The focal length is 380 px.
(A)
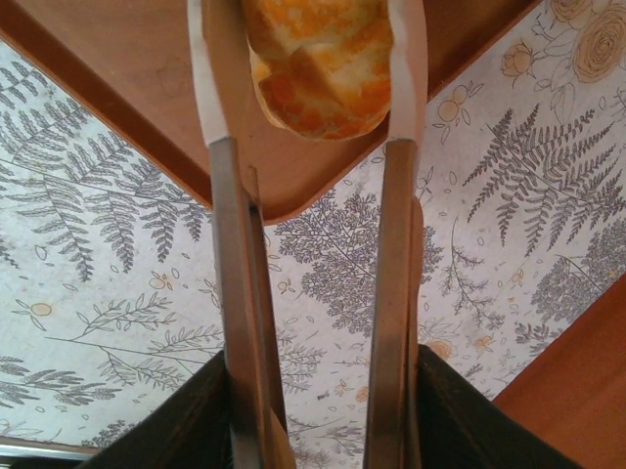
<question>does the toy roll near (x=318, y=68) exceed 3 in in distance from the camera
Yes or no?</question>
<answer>yes</answer>
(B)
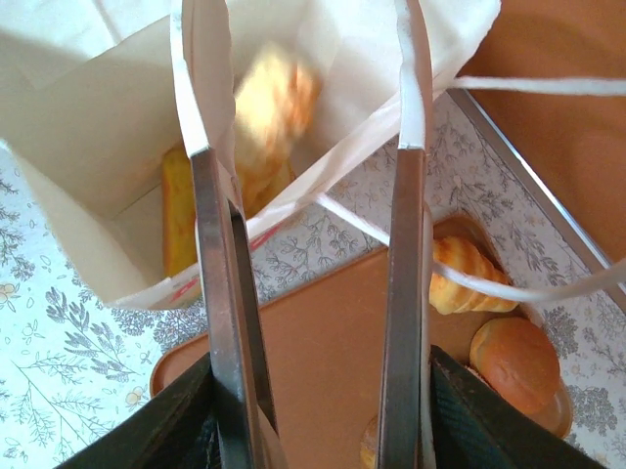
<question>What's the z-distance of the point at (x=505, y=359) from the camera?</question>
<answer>~14.6 in</answer>
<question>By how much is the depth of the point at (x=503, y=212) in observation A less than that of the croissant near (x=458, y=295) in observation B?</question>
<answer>4.7 in</answer>
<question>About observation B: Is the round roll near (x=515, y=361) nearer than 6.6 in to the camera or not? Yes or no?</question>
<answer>no</answer>
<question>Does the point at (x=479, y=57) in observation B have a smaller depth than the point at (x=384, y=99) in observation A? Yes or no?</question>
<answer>no</answer>
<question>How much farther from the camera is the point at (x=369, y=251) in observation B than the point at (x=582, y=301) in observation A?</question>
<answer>3.0 in</answer>
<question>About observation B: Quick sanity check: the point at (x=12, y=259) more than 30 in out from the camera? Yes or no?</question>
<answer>no</answer>
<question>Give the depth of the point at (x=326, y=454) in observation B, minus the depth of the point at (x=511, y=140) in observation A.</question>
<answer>5.2 in</answer>
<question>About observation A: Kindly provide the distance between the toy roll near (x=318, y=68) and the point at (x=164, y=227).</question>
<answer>~4.3 in</answer>
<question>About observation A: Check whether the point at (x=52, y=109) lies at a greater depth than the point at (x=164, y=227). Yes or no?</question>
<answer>no</answer>
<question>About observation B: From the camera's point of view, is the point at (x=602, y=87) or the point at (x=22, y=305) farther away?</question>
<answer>the point at (x=602, y=87)</answer>
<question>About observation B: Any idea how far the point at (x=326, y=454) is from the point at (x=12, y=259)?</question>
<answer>~13.2 in</answer>
